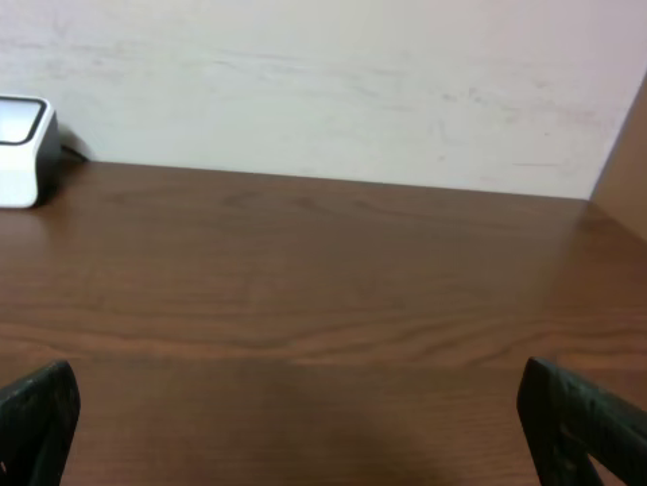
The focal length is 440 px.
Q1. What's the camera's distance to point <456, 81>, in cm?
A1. It's roughly 56.2 centimetres from the lens.

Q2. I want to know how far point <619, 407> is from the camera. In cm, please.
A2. Maybe 7.4 centimetres.

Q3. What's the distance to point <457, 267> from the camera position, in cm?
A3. Maybe 45.6 centimetres.

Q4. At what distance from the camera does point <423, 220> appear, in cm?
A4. Its depth is about 53.9 centimetres.

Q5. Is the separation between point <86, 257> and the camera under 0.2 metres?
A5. no

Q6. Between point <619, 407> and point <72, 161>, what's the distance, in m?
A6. 0.615 metres or so.

